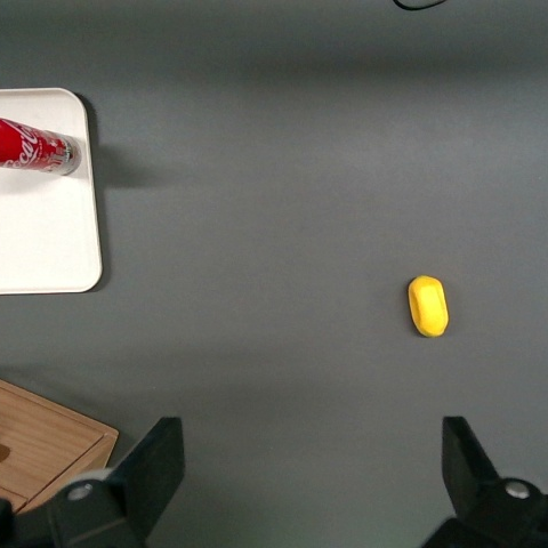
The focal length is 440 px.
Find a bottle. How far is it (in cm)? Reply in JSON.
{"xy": [3, 143], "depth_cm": 45.7}
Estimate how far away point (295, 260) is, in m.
0.60
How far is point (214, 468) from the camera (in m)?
0.64
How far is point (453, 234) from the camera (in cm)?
59.5
